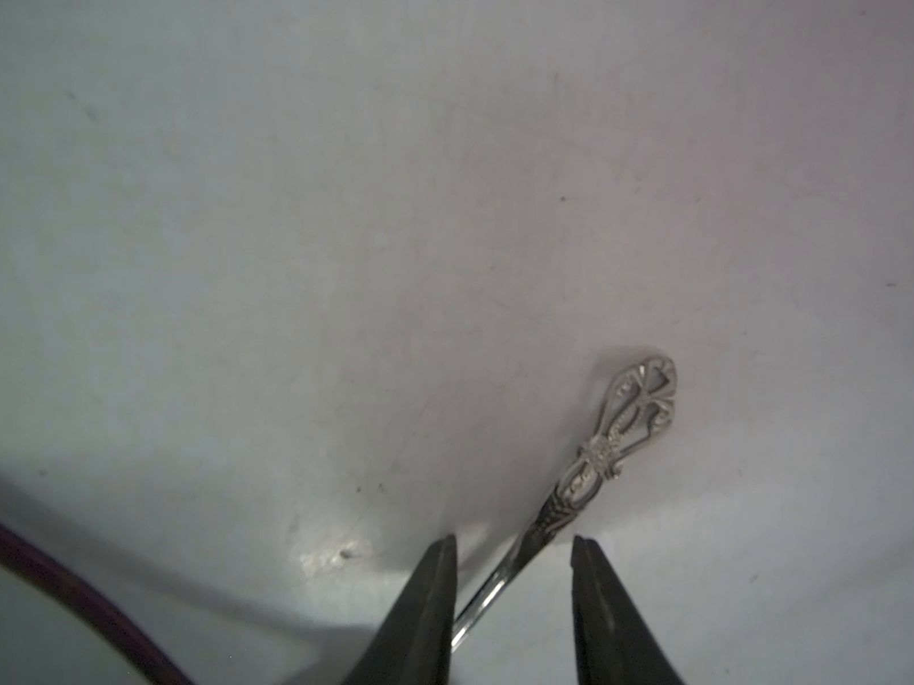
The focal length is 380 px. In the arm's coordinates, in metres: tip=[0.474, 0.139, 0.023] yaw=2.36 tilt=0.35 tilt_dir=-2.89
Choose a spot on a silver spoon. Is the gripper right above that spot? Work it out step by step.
Silver spoon: pixel (637, 407)
Where the gripper would land: (512, 551)
Gap right in the picture: about 0.032 m
Gap up in the picture: about 0.035 m
Picture right, in the arm's axes = (cos(yaw), sin(yaw)) = (cos(2.36), sin(2.36)) = (-0.710, 0.704)
Picture up, in the arm's axes = (-sin(yaw), cos(yaw)) = (-0.704, -0.710)
Move = gap right * picture right + gap up * picture up = 0.032 * (-0.710, 0.704) + 0.035 * (-0.704, -0.710) = (-0.047, -0.002) m
New position = tip + move = (0.474, 0.139) + (-0.047, -0.002) = (0.427, 0.137) m
Distance to move = sqrt((-0.047)^2 + (-0.002)^2) = 0.047 m
Lined up (within 0.02 m)? 0.047 >= 0.02, so no
